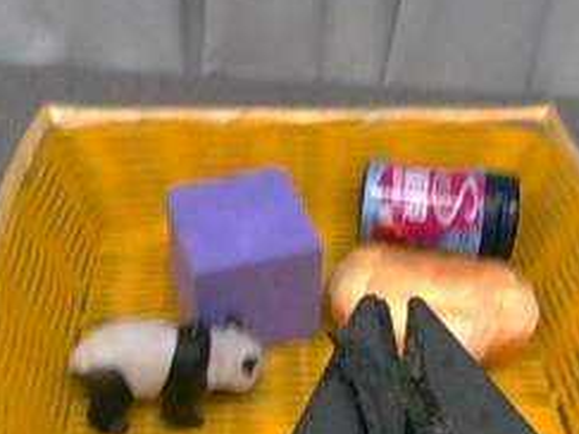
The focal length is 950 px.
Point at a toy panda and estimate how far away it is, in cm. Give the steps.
Location: (141, 358)
Edge pixels: (85, 381), (263, 363)
Span in pixels = √((263 − 85)² + (381 − 363)²) = 179 px
Physical span ≈ 7.3 cm
Depth = focal length × physical span ÷ span in pixels = 950 × 7.3 ÷ 179 = 38.7 cm
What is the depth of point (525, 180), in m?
0.513
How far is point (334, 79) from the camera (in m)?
0.660
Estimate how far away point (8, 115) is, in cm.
59.8
